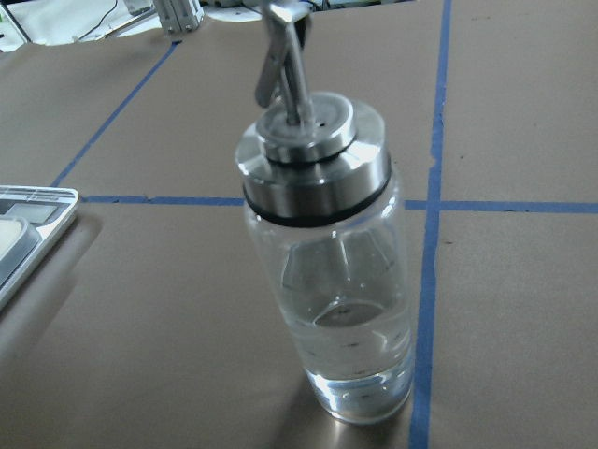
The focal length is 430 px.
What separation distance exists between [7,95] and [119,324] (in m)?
0.56

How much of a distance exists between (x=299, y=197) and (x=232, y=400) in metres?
0.18

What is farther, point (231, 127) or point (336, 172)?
point (231, 127)

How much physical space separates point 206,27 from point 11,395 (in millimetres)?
594

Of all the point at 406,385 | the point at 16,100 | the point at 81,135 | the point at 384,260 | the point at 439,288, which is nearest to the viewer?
the point at 384,260

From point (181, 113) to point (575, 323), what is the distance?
44.8cm

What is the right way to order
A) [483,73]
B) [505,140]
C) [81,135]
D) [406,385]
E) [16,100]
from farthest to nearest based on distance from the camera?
[16,100] > [81,135] > [483,73] > [505,140] > [406,385]

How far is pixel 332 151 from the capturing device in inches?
5.18

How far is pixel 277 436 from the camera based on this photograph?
241 mm

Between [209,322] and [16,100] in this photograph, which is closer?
[209,322]

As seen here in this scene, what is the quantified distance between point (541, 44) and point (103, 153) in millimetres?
498

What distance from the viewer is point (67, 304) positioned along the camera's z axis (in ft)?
1.12

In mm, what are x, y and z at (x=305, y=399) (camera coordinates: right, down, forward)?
(3, 103, 252)

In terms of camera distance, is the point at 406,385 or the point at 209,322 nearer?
the point at 406,385

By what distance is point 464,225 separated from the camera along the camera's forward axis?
0.32m

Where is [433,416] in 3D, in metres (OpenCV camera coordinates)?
(0.071, 0.104, 0.231)

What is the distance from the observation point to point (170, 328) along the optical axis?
0.31 m

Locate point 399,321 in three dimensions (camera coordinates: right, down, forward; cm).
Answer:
(4.3, 4.2, 18.7)

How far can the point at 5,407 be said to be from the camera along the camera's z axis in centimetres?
28.9

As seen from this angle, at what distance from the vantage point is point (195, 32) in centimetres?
68.9

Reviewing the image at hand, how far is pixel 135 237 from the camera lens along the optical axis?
1.252ft

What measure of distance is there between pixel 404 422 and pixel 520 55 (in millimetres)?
404

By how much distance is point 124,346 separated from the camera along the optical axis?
0.30 m
